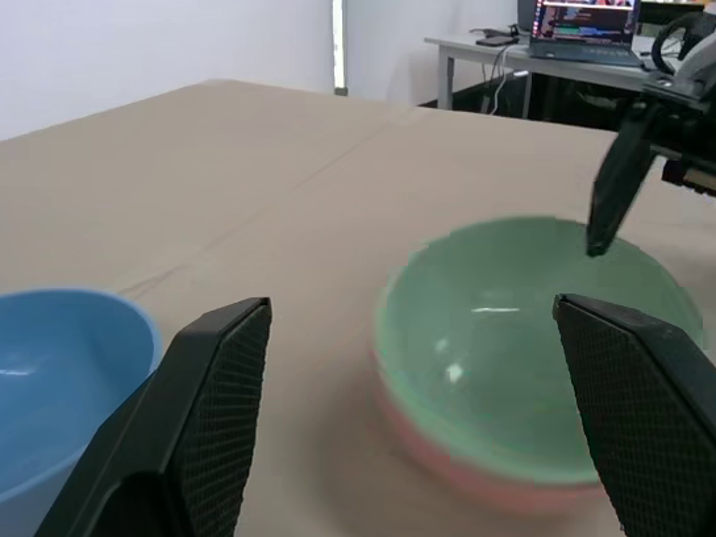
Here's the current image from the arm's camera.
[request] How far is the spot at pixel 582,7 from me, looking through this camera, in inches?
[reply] 54.4 inches.
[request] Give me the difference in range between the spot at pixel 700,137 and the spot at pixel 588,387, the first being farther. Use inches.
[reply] 4.8 inches.
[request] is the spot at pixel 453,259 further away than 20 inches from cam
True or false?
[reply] False.
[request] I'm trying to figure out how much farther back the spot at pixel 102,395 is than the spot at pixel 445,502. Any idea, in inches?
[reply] 1.9 inches.
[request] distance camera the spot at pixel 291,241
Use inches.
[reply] 17.0 inches.
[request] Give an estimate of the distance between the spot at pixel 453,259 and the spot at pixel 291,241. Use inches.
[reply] 7.6 inches.
